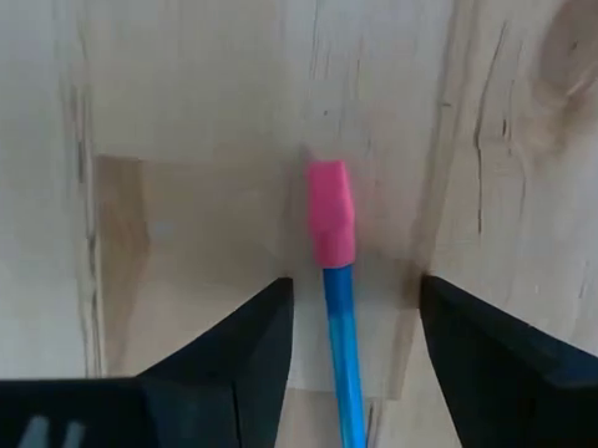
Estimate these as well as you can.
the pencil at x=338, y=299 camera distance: 103 mm
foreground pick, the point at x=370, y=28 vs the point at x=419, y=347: the point at x=370, y=28
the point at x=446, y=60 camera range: 89 mm
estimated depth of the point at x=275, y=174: 100 mm
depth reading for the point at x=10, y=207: 108 mm
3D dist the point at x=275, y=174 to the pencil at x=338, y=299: 35 mm
